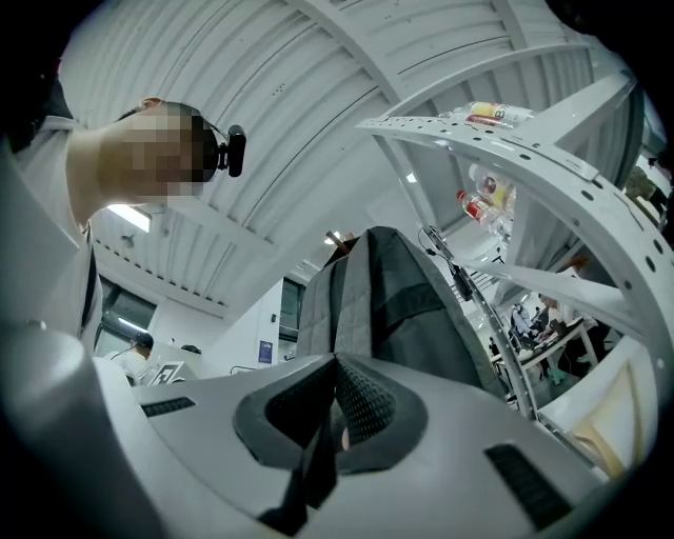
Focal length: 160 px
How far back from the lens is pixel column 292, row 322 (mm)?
Looks like 4007 millimetres.
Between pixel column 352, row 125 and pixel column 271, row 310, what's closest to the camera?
Going with pixel column 352, row 125.
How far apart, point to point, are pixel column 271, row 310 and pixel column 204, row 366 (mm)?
Best guess: 1843 millimetres.
